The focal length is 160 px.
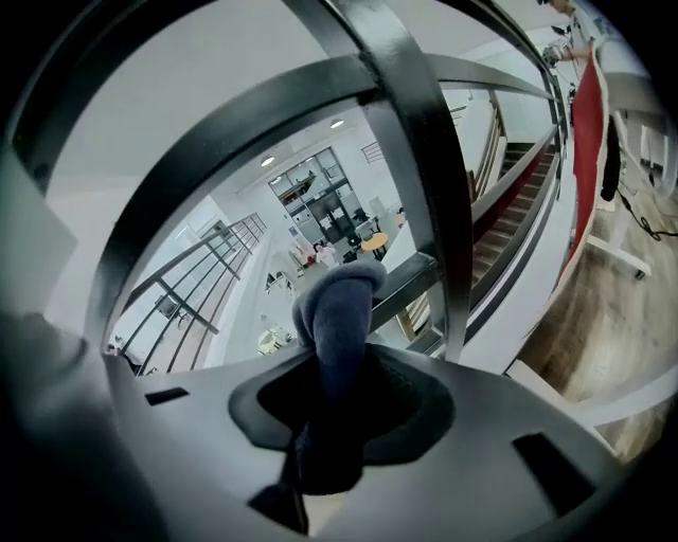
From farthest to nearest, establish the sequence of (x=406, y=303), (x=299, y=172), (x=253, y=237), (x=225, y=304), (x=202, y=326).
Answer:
(x=299, y=172)
(x=253, y=237)
(x=225, y=304)
(x=202, y=326)
(x=406, y=303)

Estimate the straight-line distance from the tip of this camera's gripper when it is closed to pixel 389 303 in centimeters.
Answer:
8.3

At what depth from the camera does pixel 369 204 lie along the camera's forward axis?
8.638 meters

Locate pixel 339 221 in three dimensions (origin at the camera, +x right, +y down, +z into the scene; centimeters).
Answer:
(6.2, -251.5, 885.1)

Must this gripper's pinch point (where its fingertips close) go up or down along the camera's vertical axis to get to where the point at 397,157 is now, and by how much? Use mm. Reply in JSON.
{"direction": "up", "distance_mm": 142}

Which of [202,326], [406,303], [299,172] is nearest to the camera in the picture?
[406,303]

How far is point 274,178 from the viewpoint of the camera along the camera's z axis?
713.2 cm

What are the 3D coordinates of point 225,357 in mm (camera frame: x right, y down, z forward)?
(-1014, 818, 1142)

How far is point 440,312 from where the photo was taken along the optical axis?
223 millimetres

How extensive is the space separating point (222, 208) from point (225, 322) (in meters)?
4.092

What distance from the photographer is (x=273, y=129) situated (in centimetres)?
8.2

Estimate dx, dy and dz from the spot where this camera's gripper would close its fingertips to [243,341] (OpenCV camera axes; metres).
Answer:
(-1.040, 0.776, 1.407)

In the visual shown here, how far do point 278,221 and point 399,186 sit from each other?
8.418 m

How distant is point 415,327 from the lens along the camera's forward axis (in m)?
2.960

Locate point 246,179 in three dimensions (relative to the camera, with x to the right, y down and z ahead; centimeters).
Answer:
(-402.3, -379.6, 593.0)

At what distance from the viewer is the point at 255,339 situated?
1.756 m

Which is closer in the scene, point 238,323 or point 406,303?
point 406,303

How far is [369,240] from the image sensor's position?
6.046m

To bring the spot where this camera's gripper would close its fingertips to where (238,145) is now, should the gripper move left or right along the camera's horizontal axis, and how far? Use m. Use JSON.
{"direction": "left", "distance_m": 0.057}

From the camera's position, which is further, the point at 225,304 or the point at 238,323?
the point at 225,304

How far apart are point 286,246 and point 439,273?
8.527 meters

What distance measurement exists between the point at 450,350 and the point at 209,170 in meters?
0.489

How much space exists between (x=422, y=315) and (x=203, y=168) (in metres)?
3.476

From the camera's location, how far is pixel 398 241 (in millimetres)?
2095

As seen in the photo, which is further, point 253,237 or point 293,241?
point 293,241

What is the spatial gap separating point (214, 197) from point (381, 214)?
8.141 metres

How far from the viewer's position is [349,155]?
7.355 metres
